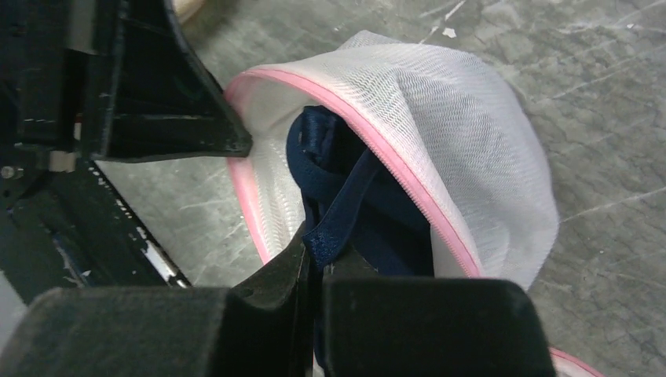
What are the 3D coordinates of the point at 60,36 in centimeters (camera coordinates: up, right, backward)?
(4.8, -8.9, -10.8)

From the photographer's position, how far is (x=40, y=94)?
113 millimetres

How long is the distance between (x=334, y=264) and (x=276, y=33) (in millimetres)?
205

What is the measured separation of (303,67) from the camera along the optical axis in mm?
126

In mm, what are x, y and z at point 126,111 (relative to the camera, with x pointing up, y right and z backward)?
(32, -92, -146)

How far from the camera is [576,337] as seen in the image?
205 mm

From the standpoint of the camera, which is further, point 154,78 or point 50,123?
point 154,78

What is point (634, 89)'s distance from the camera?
0.666 ft

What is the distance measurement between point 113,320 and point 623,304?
262mm

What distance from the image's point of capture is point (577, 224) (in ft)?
0.68

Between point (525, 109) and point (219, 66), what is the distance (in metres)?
0.21

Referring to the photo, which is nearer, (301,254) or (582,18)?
(301,254)

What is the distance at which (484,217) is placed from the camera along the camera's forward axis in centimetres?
16.4

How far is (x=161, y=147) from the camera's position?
0.549 feet

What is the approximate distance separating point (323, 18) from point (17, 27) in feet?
0.57

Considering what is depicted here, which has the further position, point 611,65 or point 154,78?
point 611,65

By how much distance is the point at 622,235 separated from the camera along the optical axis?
202mm
